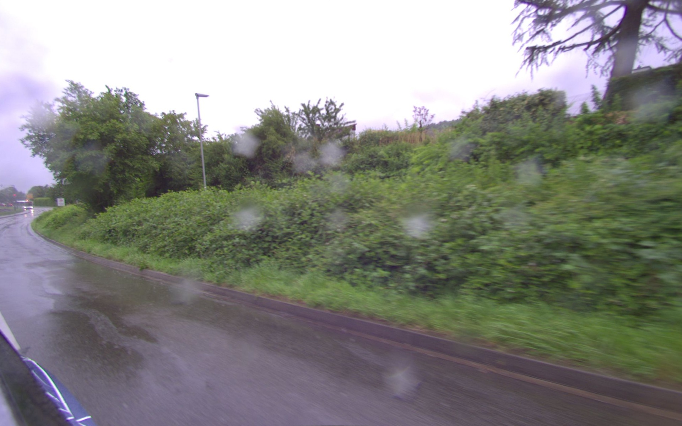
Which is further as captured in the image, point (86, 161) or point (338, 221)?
point (86, 161)

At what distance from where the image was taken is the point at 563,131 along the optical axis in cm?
1006

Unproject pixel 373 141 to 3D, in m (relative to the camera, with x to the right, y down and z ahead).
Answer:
(1.98, -3.55, 18.35)

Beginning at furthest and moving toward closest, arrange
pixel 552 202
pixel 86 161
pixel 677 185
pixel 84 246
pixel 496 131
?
pixel 86 161
pixel 84 246
pixel 496 131
pixel 552 202
pixel 677 185

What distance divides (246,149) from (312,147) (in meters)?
3.63

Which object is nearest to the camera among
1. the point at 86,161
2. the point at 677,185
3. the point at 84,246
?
the point at 677,185

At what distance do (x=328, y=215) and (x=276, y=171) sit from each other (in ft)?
37.2

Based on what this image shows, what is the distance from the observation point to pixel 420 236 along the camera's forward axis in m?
5.58

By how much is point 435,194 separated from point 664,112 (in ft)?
23.6

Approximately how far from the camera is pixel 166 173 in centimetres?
2745

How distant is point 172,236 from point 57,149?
57.1ft

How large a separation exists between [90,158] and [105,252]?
11.3m

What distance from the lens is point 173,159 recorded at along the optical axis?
26.7m

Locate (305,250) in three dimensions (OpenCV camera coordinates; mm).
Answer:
(-607, 749, 7152)

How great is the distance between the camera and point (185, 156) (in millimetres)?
28292

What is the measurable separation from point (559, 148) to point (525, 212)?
5.97 m

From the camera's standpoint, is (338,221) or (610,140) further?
(610,140)

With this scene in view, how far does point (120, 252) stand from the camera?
11.5 metres

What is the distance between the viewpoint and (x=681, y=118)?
9380mm

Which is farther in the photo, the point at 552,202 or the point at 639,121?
the point at 639,121

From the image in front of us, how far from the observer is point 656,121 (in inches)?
372

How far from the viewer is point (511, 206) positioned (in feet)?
18.9

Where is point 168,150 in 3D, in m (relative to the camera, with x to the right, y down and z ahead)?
(-12.60, -4.49, 26.66)
